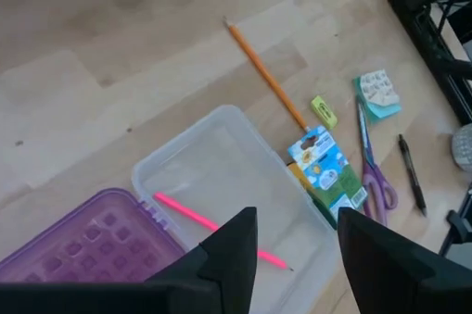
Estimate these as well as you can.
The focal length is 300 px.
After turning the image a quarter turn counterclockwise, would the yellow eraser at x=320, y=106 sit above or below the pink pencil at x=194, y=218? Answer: above
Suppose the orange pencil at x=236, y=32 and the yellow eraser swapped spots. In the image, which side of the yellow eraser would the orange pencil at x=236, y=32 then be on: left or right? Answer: right
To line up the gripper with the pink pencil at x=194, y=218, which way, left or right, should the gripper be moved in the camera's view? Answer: left
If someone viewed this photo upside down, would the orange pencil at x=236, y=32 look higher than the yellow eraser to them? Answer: no
